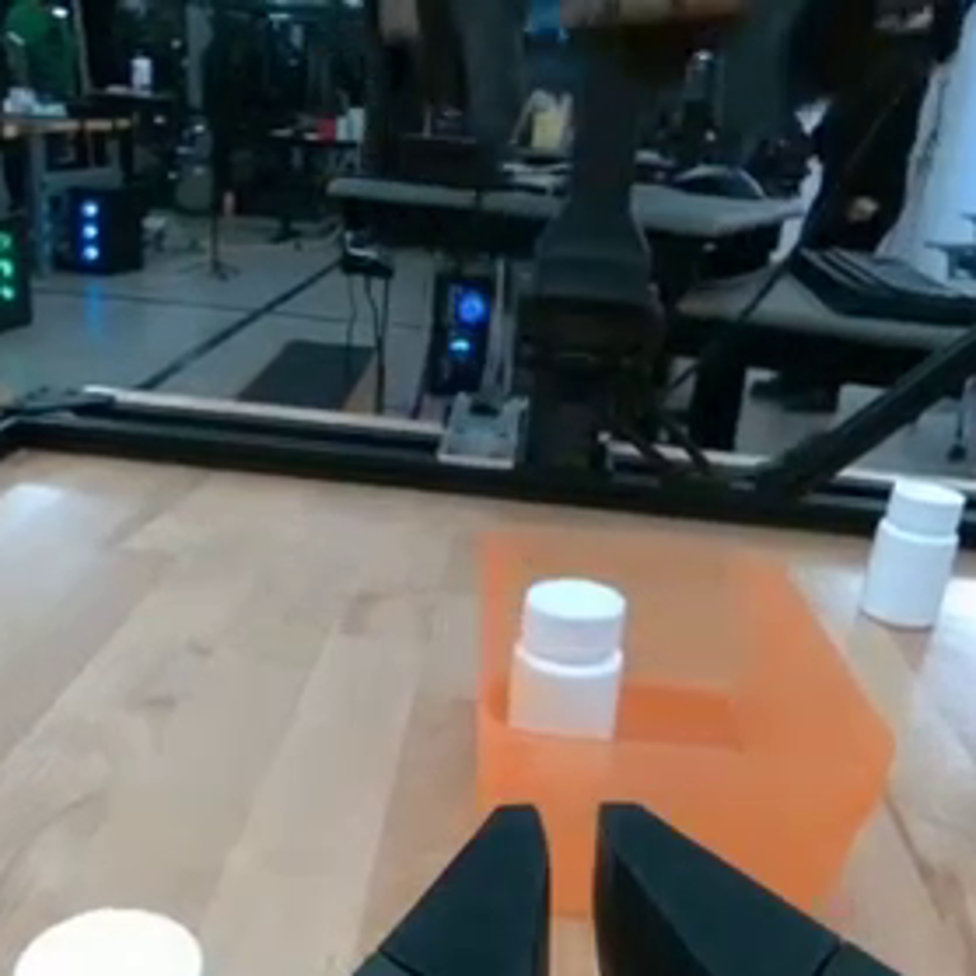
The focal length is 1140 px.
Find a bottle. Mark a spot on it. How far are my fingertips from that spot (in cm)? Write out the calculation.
Where the fingertips would meet: pixel (562, 840), depth ≈ 11.0 cm
Bottle: pixel (918, 536), depth ≈ 58.4 cm
Ahead = object depth - fingertip depth = 58.4 - 11.0 = 47.4 cm
Right of the fingertips ≈ 22.8 cm
Down from the fingertips ≈ -7.3 cm
Distance = √(ahead² + right² + down²) = √(47.4² + 22.8² + (-7.3)²) = 53.1 cm
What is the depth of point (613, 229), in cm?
67.0
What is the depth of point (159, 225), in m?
5.041
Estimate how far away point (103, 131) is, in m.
4.684
